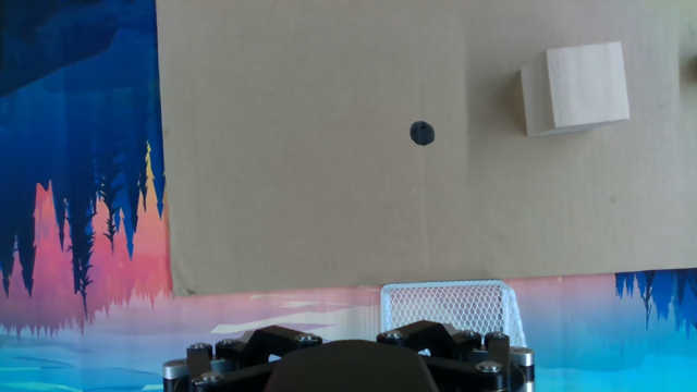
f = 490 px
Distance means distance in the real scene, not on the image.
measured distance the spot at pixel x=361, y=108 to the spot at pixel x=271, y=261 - 16.0 cm
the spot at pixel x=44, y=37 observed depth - 43.9 cm
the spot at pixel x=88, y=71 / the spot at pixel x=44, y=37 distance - 5.1 cm
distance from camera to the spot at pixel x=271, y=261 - 44.3 cm
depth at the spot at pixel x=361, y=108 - 44.0 cm
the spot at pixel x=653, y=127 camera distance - 44.2 cm
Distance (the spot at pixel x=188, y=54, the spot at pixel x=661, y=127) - 42.7 cm
